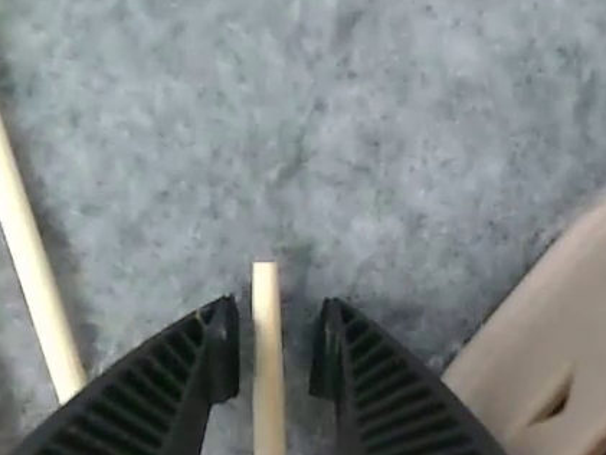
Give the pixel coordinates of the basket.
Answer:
(593, 346)

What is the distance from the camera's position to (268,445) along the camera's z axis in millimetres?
131

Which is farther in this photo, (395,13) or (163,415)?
(395,13)

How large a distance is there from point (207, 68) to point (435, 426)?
8.2 centimetres

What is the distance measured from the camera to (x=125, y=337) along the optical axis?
132 mm

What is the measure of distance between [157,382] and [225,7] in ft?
0.250

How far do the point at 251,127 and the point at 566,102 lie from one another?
6.5cm

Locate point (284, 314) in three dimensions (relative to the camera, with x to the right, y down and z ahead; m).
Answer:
(-0.004, 0.018, 0.137)

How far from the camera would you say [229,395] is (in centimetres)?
12.6

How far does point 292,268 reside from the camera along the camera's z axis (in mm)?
136

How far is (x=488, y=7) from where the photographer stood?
0.446ft

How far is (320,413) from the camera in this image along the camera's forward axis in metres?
0.137

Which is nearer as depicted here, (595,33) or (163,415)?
(163,415)

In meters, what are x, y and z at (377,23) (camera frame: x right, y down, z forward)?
(0.015, -0.042, 0.135)

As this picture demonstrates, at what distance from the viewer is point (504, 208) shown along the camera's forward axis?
5.45 inches

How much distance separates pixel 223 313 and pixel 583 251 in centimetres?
7.5

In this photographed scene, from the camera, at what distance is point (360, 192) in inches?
5.38
